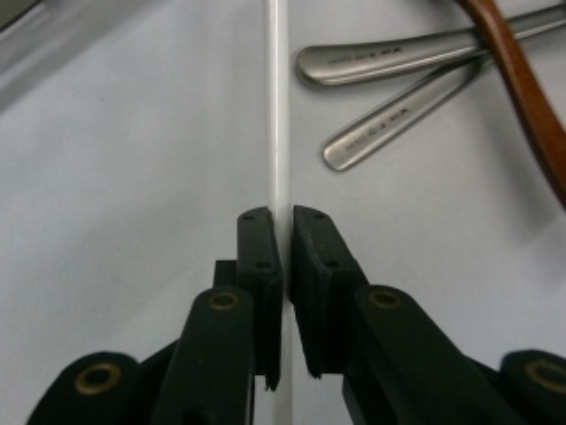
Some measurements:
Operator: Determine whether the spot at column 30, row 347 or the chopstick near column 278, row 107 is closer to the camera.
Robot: The chopstick near column 278, row 107
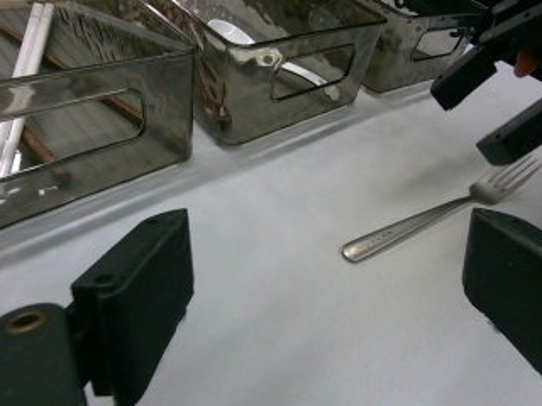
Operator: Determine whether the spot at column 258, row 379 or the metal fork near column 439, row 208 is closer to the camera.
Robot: The spot at column 258, row 379
